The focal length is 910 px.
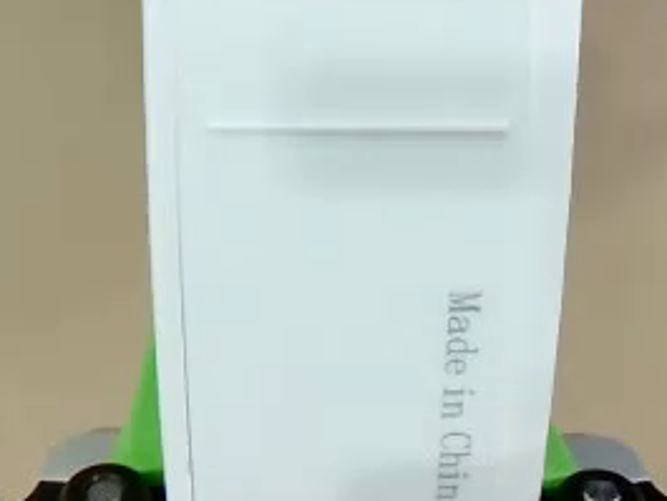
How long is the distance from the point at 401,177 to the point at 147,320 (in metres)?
0.298

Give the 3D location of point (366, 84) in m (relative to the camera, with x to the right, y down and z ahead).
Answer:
(0.003, -0.016, 0.086)

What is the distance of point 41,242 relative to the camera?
0.360 metres

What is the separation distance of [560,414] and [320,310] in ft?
1.136

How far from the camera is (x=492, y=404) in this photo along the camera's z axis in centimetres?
9.8

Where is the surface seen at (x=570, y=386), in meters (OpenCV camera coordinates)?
(0.110, 0.065, 0.413)

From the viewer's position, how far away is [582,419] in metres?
0.417

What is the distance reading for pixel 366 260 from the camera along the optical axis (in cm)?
9.2

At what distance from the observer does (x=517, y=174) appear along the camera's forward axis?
90mm

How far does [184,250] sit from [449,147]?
0.093 ft

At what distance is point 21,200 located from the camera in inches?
14.00

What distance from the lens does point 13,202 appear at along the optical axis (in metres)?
0.355

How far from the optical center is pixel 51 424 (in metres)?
0.371

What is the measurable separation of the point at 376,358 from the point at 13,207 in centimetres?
29.4

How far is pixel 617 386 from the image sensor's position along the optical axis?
419mm

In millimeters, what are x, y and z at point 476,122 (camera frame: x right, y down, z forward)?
(14, -12, 88)

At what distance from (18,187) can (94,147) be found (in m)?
0.035
